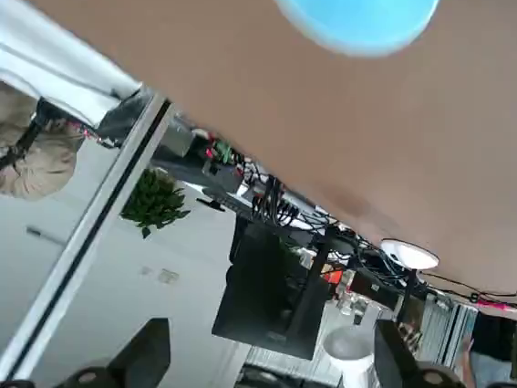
1. distance gripper fingertips→the cup at pixel 358,13?
7.6in.
